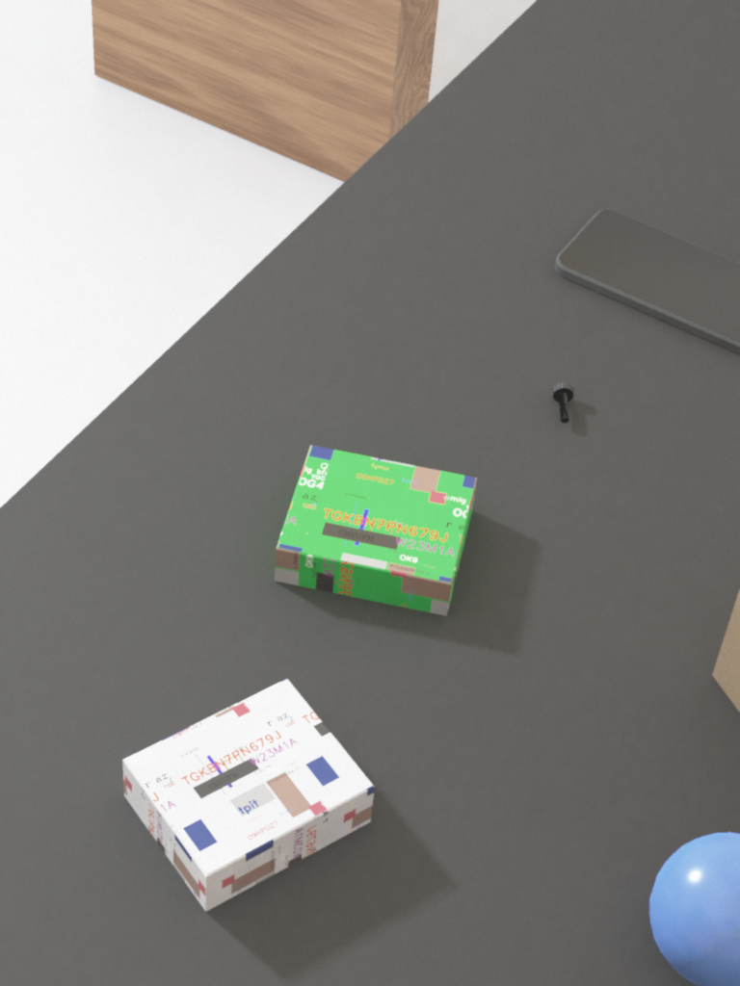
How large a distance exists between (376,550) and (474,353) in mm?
188

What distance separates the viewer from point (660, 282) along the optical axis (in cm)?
113.7

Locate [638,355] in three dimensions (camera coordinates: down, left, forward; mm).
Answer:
(-79, -155, 1103)

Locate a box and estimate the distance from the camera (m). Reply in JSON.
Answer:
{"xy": [247, 792], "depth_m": 0.842}

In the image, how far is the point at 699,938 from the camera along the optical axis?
2.571 ft

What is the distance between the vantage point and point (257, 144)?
2568 mm

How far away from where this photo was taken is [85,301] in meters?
2.326

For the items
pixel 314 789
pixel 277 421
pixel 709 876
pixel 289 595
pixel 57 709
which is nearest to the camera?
pixel 709 876

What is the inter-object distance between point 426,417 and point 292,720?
24.5 centimetres

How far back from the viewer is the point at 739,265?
1153 millimetres

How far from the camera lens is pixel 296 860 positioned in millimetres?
851

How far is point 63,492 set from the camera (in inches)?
39.32

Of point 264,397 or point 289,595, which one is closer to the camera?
point 289,595

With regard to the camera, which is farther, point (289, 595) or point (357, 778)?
point (289, 595)

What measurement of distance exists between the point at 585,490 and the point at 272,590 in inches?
7.23

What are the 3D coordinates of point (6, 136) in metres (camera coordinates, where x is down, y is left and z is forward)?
(-0.475, 0.484, 2.543)

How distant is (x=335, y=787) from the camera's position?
2.780ft
